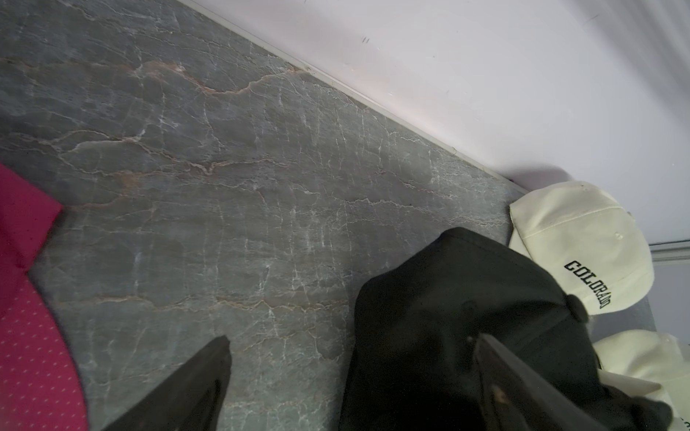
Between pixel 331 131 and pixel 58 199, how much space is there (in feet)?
0.65

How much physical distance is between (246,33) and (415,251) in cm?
25.8

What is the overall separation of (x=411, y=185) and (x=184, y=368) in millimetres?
249

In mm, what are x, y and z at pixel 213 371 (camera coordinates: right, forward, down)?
(-47, 90, 52)

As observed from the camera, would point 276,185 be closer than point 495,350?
No

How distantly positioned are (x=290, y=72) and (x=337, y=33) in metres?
0.06

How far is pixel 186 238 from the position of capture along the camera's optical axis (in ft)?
0.56

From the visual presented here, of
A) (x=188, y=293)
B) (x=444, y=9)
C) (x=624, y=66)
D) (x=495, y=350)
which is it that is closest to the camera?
(x=495, y=350)

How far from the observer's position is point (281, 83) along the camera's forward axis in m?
0.23

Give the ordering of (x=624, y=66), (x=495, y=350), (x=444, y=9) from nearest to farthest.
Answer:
1. (x=495, y=350)
2. (x=444, y=9)
3. (x=624, y=66)

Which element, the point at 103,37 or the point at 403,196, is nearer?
the point at 103,37

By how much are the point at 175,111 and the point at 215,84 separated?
40mm

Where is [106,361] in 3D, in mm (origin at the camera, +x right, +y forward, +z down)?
(-132, 139, 76)

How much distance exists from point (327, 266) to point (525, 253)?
0.28 metres

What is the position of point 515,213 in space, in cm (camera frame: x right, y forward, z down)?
(23.6, 34.0, -0.3)

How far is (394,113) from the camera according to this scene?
0.30 meters

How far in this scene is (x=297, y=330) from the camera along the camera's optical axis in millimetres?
188

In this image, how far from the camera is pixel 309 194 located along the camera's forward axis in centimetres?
22.0

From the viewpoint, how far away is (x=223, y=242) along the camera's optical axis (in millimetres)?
179

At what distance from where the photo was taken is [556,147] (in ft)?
1.12

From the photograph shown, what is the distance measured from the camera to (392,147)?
28.1 centimetres

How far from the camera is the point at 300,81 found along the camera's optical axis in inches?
9.64
